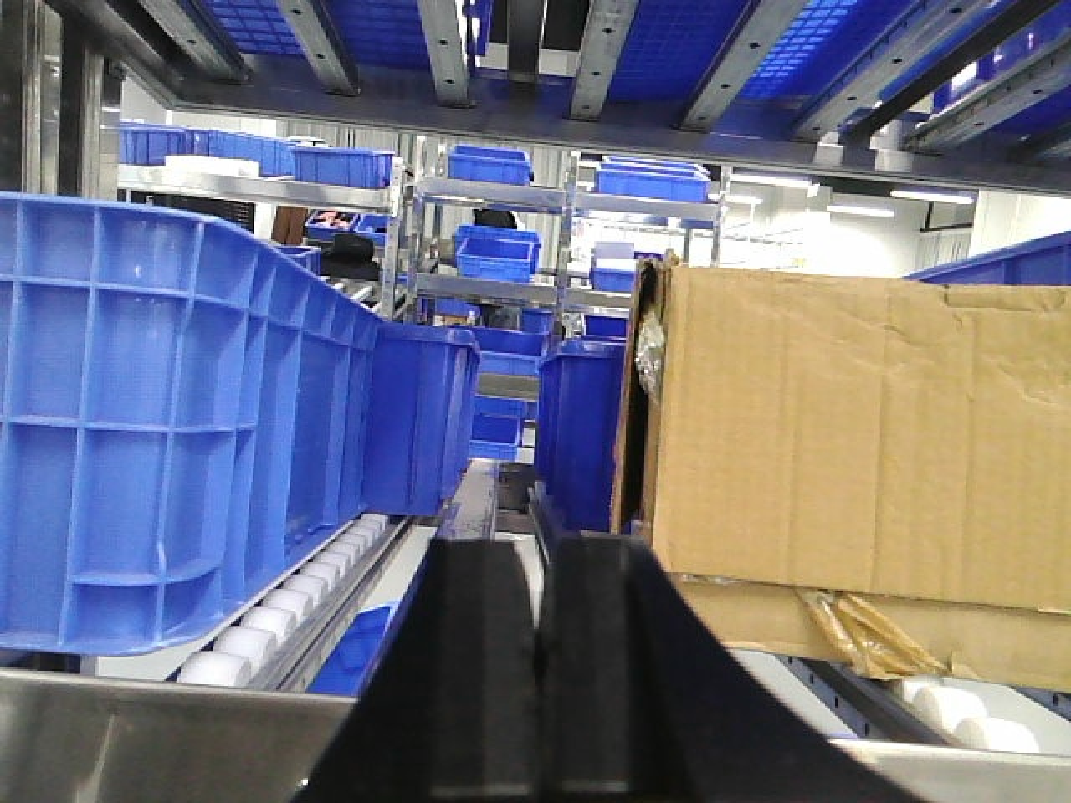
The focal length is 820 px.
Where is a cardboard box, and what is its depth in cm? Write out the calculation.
Pixel: (854, 435)
Endpoints: (853, 664), (873, 278)
Size in the image = √((873 - 853)² + (664 - 278)²) = 387 px
True size ≈ 18.9 cm
Depth = focal length × true size / size in the image = 820 × 18.9 / 387 = 40.0 cm
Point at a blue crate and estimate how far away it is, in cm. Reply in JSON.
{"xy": [184, 470], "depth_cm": 31.6}
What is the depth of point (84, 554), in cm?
29.2
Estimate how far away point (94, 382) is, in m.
0.292
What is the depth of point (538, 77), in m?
1.105
